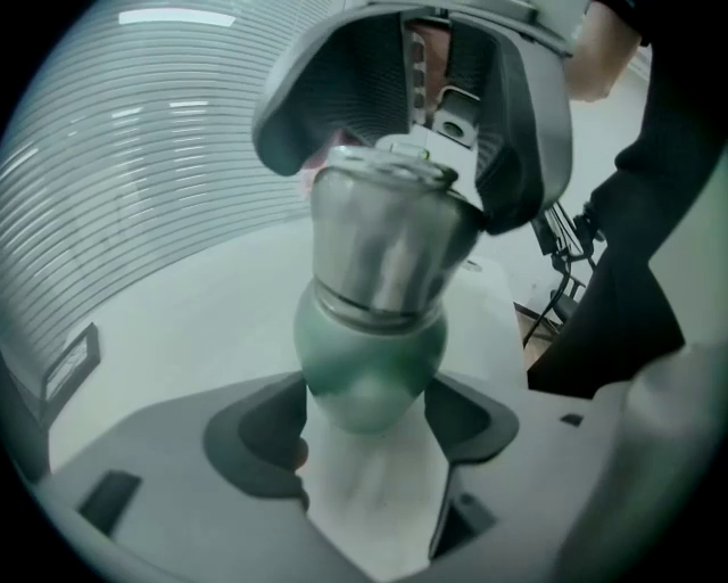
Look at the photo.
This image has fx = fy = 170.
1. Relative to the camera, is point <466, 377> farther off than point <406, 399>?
Yes.
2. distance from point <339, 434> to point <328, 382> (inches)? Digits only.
2.8
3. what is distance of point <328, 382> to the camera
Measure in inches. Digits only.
2.7
